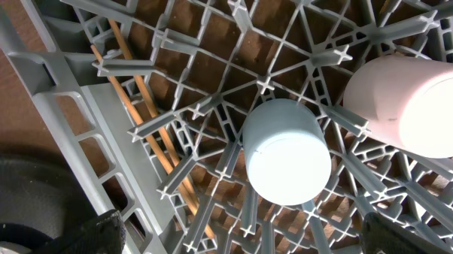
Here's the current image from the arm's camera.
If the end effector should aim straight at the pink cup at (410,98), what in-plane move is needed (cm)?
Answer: right 10.5, up 2.9
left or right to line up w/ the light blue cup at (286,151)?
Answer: right
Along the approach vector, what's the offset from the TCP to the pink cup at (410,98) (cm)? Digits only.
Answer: 7.3
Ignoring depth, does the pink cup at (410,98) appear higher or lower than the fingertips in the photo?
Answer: higher
